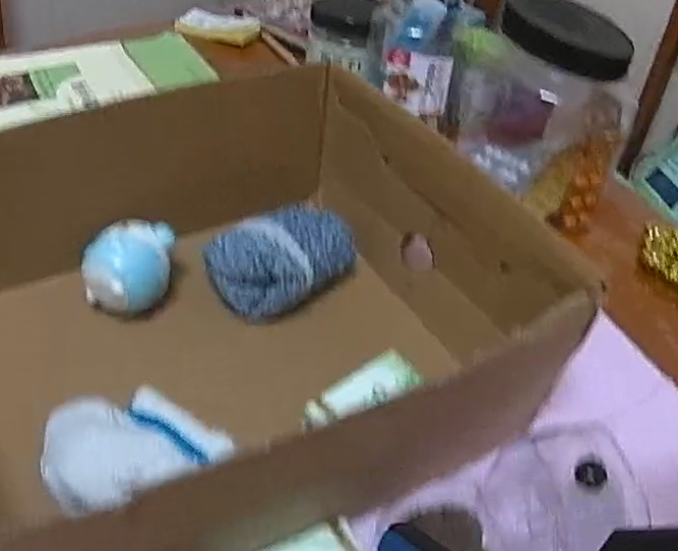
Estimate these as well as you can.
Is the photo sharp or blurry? The photo is somewhat blurry, with soft edges and little fine detail.
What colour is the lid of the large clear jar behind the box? Black
Find the distance between the spot at pixel x=301, y=482 and the camera. Use m. Number only. 0.258
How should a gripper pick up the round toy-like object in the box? Grip it gently around both sides of its widest part, since its rounded shape could roll or slip away.
